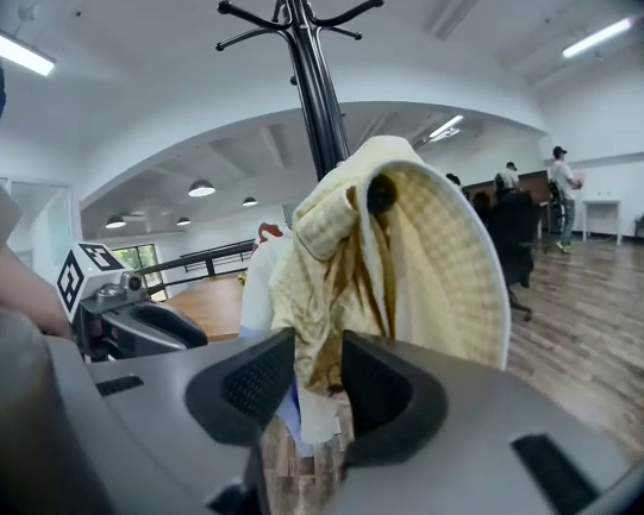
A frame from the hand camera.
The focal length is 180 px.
Need depth of the spot at pixel x=220, y=145 from the camera. A rough figure will do. Say it as you would aloud.
Answer:
Three hundred sixty-seven centimetres.
The spot at pixel x=310, y=112 closer than 30 centimetres to the lens? (yes/no)
Answer:
Yes.
Tell me the distance from the camera to the spot at pixel x=210, y=112. A rough figure will do. Say it as you would aloud.
Answer:
One hundred twenty-five centimetres.
